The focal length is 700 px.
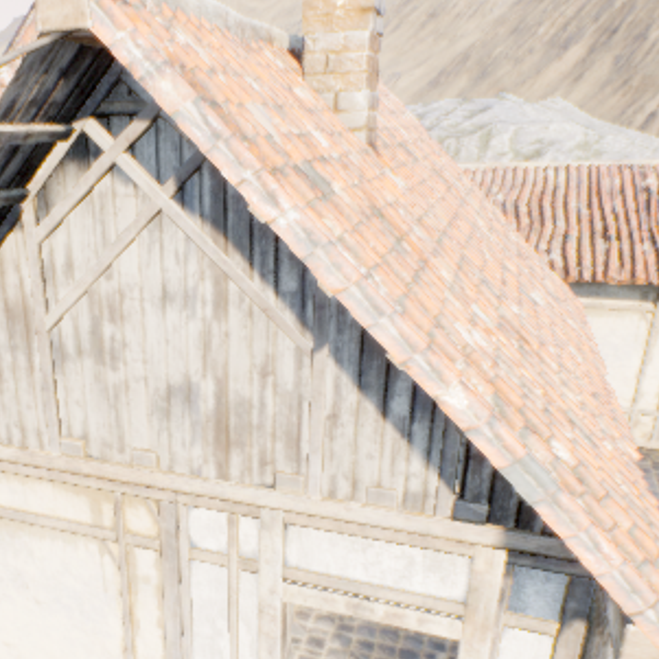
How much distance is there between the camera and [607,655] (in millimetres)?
4251

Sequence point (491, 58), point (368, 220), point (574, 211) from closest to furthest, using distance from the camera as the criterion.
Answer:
point (368, 220) < point (574, 211) < point (491, 58)

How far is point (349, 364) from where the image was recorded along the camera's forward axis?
418cm

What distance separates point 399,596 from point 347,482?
2.99 ft

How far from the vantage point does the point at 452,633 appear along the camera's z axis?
15.1 feet

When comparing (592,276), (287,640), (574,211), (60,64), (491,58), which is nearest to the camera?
(60,64)

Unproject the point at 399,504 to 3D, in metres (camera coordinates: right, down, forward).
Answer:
(0.40, 1.10, 4.37)

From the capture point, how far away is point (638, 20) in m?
56.9

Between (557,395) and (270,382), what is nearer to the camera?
(270,382)

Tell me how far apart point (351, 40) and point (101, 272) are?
8.78 feet

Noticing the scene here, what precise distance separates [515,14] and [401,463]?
84670 mm

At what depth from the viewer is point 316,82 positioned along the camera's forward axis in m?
5.81

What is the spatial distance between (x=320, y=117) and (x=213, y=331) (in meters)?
1.91

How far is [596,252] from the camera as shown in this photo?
1260cm

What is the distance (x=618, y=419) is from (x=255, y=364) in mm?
3359

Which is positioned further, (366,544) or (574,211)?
(574,211)

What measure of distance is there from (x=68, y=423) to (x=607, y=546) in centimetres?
343

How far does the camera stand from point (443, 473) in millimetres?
4211

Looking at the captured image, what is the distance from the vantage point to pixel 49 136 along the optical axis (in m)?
3.96

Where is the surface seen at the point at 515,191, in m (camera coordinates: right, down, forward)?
(3.31, -2.47, 14.70)

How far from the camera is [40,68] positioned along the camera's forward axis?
11.4 feet

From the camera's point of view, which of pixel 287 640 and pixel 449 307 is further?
pixel 287 640

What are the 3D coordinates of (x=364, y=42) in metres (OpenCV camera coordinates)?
(0.18, -2.07, 5.68)
